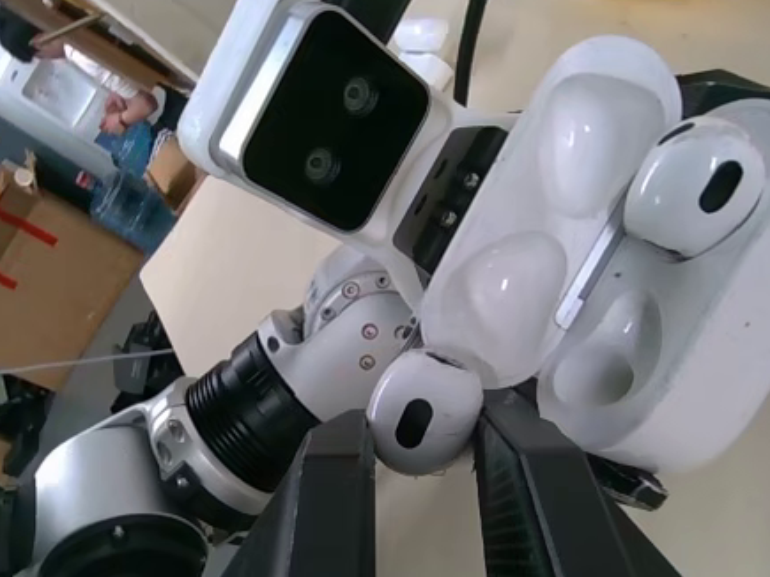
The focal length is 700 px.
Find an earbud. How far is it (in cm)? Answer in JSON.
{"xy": [700, 183], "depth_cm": 9.6}
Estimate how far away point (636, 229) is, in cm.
10.5
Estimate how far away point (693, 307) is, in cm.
10.1
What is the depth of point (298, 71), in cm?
14.4
